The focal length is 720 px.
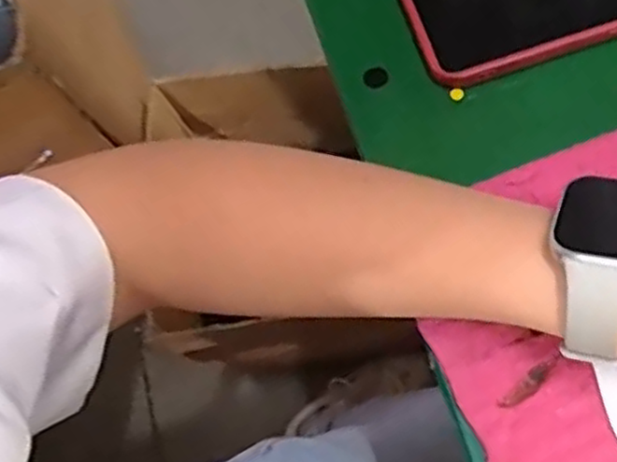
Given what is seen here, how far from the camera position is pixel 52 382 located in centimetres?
31.1

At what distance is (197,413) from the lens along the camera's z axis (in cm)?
112.8

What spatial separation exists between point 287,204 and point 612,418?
15.8 centimetres

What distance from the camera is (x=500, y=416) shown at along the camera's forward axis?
28.5 centimetres

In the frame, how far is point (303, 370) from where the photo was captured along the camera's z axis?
3.491 ft

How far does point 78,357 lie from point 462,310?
0.15 metres

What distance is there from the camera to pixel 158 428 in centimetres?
112.6

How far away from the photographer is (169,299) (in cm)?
31.2

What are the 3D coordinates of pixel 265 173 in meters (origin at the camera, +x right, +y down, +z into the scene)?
(-0.014, -0.024, 0.319)

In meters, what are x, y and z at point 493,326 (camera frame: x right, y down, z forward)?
(0.078, 0.040, 0.296)

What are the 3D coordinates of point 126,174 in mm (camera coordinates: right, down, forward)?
(-69, -24, 330)

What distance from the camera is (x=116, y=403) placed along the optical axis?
1.12 metres

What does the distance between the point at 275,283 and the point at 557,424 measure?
0.412 ft

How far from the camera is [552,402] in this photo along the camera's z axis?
0.28m

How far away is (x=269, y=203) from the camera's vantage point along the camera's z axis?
1.029 ft
